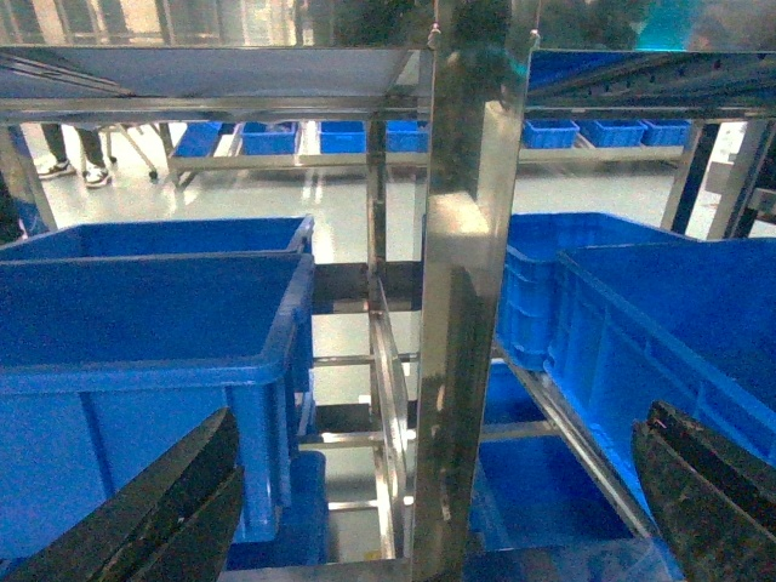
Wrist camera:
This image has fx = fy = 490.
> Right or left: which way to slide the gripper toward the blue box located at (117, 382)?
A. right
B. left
B
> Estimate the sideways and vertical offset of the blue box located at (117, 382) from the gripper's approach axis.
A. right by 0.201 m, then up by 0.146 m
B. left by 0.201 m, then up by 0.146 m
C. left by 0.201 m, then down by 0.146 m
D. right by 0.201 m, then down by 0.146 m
C
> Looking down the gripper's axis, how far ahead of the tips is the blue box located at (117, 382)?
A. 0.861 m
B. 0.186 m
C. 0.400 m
B
